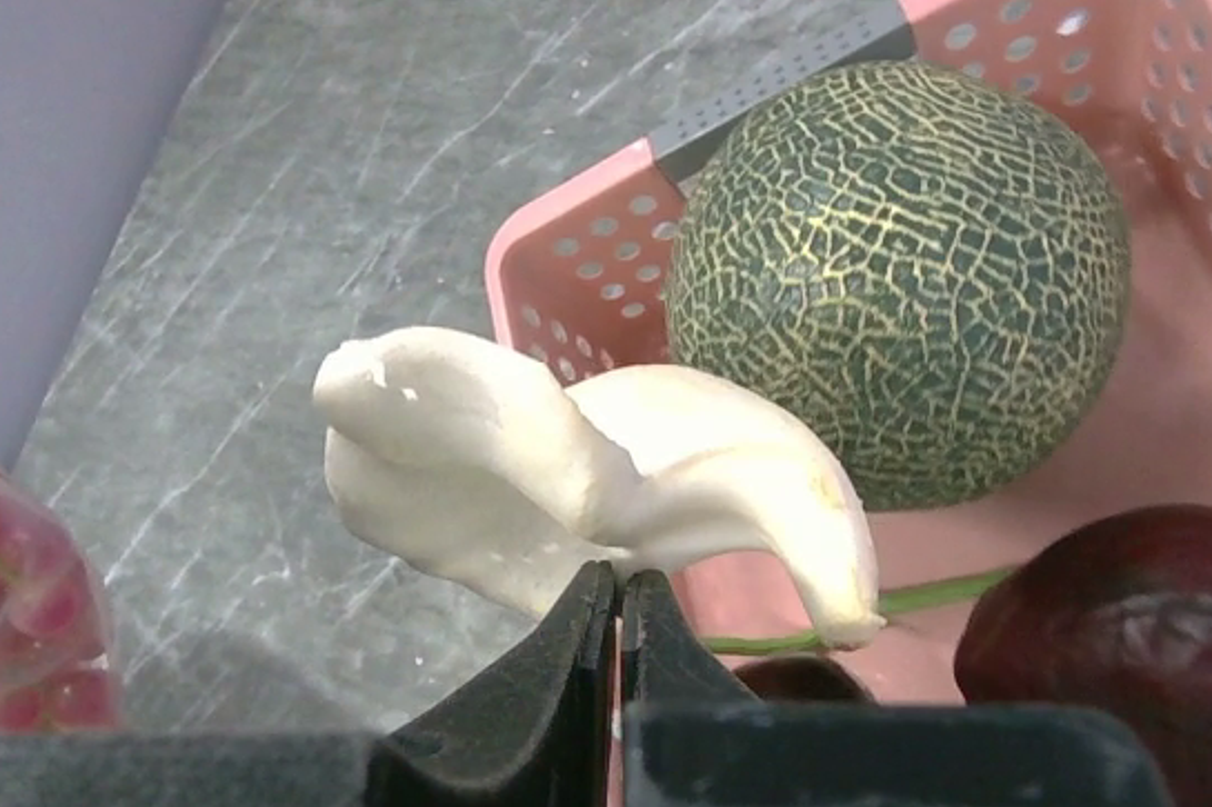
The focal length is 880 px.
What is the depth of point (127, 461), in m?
0.485
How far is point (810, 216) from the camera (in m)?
0.189
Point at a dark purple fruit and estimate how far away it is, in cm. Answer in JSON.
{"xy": [1179, 619], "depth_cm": 18.4}
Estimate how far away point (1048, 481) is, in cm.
26.9
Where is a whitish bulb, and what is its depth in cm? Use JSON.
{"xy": [577, 476], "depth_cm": 12.3}
